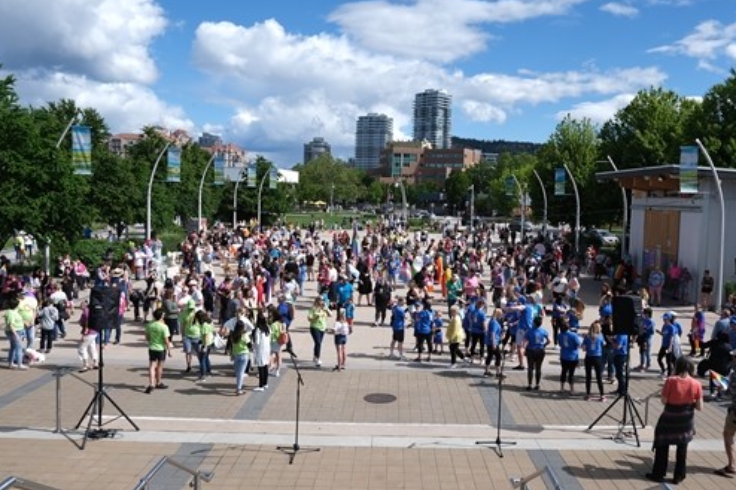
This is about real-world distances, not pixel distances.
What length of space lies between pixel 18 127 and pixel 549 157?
47238mm

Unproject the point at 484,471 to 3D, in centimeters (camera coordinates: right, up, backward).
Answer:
(157, -303, -964)

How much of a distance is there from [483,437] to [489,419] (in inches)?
52.1

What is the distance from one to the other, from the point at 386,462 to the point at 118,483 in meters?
3.42

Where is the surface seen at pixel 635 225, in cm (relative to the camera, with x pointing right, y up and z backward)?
(1334, 96, -3541)

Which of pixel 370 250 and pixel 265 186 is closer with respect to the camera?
pixel 370 250

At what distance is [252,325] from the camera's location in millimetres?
15251

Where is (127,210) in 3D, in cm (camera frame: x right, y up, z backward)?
(-1523, 218, -4726)

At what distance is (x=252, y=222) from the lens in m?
63.6

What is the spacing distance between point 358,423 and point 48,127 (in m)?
24.2

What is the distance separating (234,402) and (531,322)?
6.45 metres

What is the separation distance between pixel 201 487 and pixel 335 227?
62522 millimetres

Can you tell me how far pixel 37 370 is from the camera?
16009 mm

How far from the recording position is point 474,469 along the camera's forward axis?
9.69 meters

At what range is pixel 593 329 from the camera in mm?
13509

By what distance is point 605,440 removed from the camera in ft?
36.2

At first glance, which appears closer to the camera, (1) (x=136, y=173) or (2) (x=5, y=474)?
(2) (x=5, y=474)

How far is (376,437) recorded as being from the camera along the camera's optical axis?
11103 mm

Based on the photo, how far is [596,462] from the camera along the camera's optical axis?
10044mm

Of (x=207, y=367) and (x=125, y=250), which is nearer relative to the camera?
(x=207, y=367)

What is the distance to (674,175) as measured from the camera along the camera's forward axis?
27893mm

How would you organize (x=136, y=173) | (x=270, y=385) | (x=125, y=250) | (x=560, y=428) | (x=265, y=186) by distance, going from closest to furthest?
1. (x=560, y=428)
2. (x=270, y=385)
3. (x=125, y=250)
4. (x=136, y=173)
5. (x=265, y=186)

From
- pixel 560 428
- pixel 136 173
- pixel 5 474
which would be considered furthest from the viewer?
pixel 136 173
